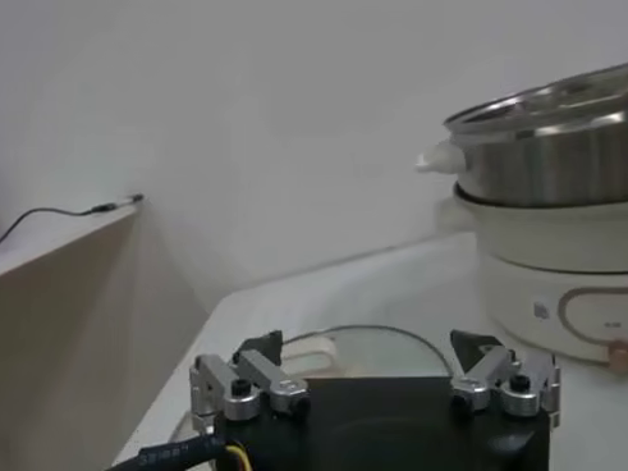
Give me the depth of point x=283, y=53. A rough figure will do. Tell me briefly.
Close to 69 cm.
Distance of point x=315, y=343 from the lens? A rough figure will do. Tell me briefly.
About 39 cm.
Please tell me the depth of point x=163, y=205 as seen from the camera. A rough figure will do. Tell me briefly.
It's roughly 79 cm from the lens.
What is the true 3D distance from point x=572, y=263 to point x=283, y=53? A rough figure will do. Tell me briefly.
approx 56 cm
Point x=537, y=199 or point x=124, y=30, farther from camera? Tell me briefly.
It's point x=124, y=30.
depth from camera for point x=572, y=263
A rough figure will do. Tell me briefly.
Roughly 31 cm from the viewpoint.
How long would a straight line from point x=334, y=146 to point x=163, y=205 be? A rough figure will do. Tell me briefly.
I get 33 cm.
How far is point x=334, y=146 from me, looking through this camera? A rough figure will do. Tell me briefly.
Its depth is about 72 cm.
